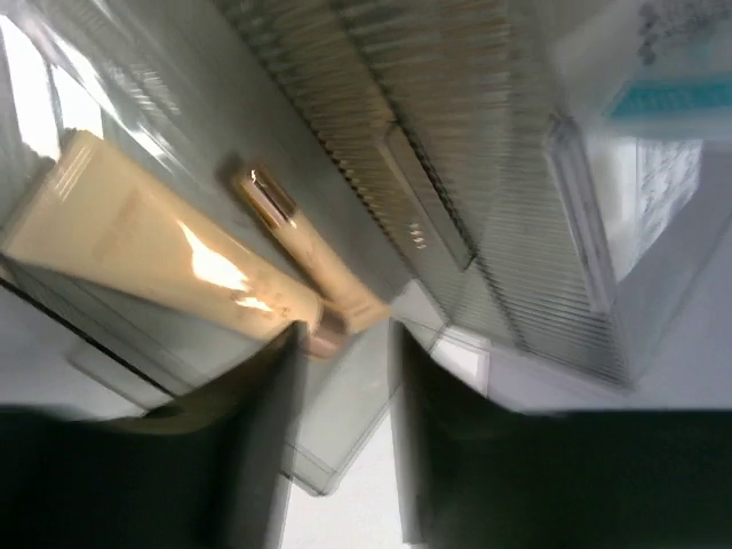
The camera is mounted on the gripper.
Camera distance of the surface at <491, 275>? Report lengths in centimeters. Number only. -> 17.9
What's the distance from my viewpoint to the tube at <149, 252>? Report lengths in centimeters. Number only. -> 17.4
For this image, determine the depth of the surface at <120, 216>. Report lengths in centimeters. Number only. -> 16.9
